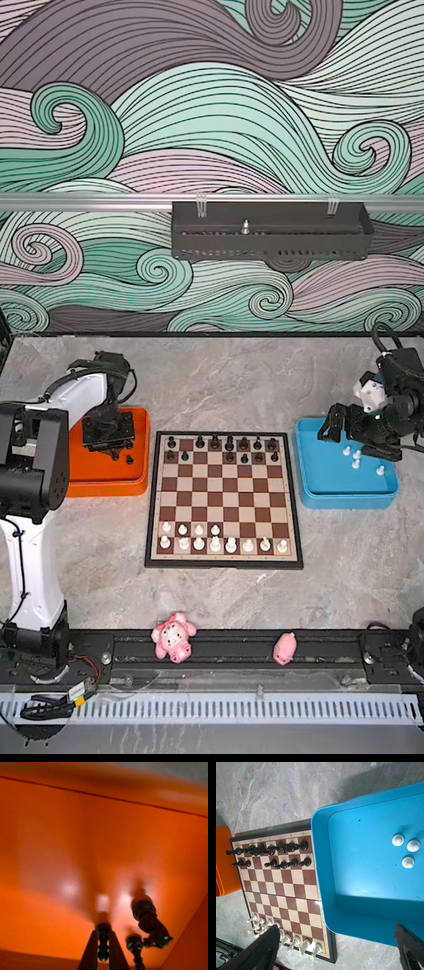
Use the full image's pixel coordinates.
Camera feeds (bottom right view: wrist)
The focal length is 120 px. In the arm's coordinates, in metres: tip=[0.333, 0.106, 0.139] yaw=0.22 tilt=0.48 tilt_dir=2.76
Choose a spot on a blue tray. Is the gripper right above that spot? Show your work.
Blue tray: pixel (346, 923)
Going straight down, the gripper lands at: (364, 880)
Gap right in the image ≈ -0.024 m
Gap up in the image ≈ -0.069 m
Image right, in the arm's axes = (cos(yaw), sin(yaw)) = (cos(0.22), sin(0.22)) = (0.976, 0.218)
Image up, in the arm's axes = (-sin(yaw), cos(yaw)) = (-0.218, 0.976)
Move = gap right · image right + gap up · image up = -0.024 · (0.976, 0.218) + (-0.069) · (-0.218, 0.976) = (-0.008, -0.073) m
Target = tip + move = (0.333, 0.106) + (-0.008, -0.073) = (0.325, 0.033) m
Length of the move = √((-0.008)² + (-0.073)²) = 0.073 m
Lined up (within 0.02 m)? 0.073 ≥ 0.02, so no
